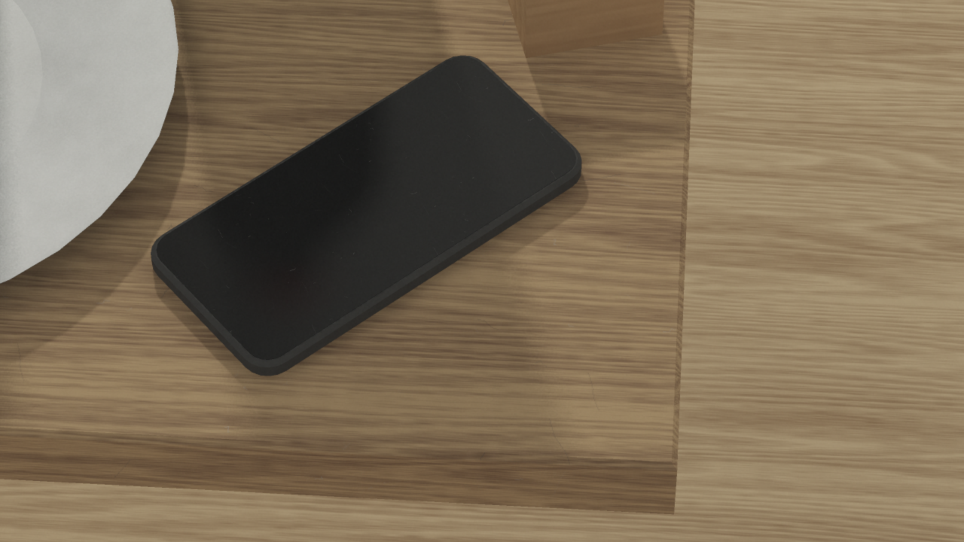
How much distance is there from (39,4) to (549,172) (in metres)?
0.199

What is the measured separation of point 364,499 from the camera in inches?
80.04

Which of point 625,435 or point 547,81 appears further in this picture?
point 547,81

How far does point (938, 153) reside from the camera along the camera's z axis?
85.85 inches

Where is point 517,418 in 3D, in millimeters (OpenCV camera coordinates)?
(12, 49, 1242)

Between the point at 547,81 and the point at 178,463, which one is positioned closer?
the point at 178,463

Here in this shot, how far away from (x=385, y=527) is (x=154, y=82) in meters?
0.742

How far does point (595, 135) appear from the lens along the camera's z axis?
1316 mm

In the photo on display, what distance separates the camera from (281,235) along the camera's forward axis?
1.278 m

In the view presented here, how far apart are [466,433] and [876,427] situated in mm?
854

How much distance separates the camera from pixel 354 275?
1268 millimetres

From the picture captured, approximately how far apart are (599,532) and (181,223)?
0.772 meters

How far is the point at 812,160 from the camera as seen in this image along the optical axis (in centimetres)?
217.7

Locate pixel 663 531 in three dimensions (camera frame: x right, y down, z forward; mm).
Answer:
(98, 141, 2020)

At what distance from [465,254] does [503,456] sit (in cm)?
8.3

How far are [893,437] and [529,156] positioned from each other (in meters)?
0.798

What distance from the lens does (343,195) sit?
1.289m

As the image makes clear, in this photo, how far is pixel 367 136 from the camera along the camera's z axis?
130.5 centimetres

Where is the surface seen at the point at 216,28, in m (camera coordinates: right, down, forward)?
(-0.096, -0.087, 1.346)

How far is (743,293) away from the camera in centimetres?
211.8
